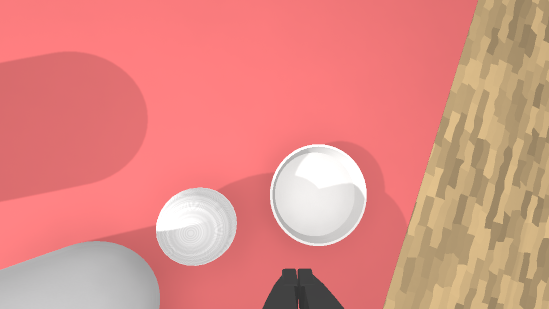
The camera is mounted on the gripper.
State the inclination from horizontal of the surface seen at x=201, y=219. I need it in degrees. approximately 22°
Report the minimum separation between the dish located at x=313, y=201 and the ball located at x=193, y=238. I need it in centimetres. approximately 3.1 centimetres
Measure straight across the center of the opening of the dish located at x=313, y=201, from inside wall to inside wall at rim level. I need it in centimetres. approximately 8.7 centimetres
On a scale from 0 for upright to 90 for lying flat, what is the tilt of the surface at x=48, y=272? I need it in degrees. approximately 1°
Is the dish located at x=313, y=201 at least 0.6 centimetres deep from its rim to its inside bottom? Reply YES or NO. YES
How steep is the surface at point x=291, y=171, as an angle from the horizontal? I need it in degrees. approximately 0°
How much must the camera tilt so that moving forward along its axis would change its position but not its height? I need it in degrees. approximately 79°
